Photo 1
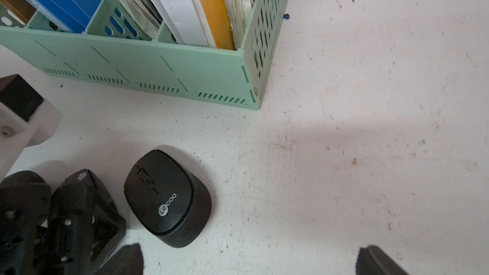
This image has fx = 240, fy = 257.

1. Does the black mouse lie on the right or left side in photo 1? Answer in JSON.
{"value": "left"}
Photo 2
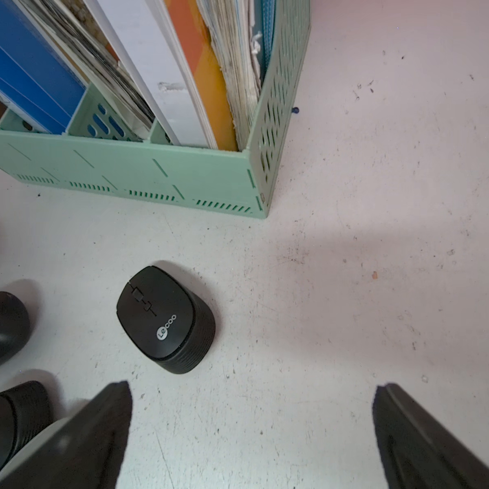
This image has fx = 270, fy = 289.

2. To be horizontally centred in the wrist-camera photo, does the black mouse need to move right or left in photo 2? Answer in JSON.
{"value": "right"}
